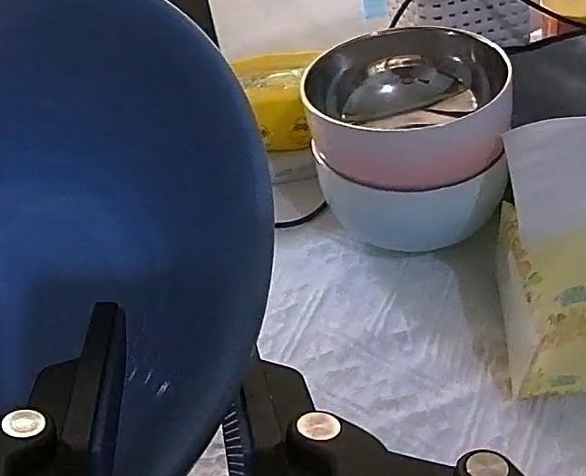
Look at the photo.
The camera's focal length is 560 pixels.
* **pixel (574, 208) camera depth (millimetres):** 233
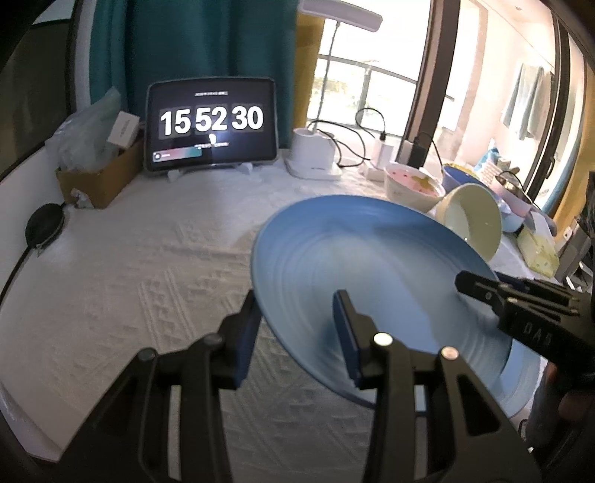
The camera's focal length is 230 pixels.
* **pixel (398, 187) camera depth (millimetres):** 320
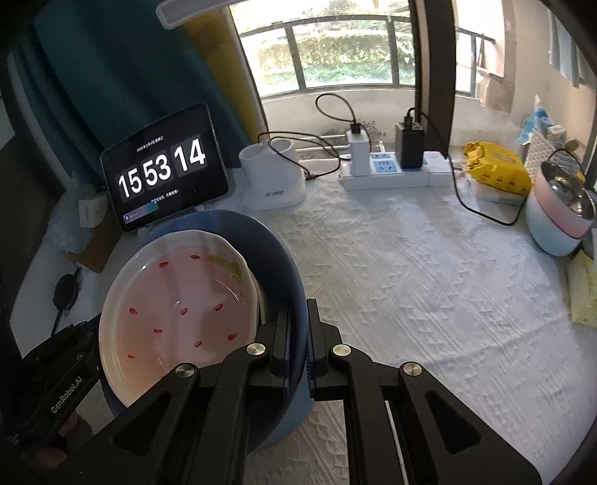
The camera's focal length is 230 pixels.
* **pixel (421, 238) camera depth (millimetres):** 260
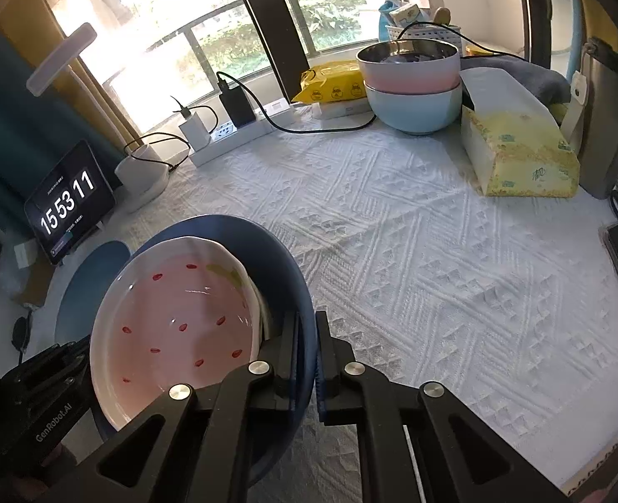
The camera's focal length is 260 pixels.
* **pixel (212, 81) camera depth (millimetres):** 1482
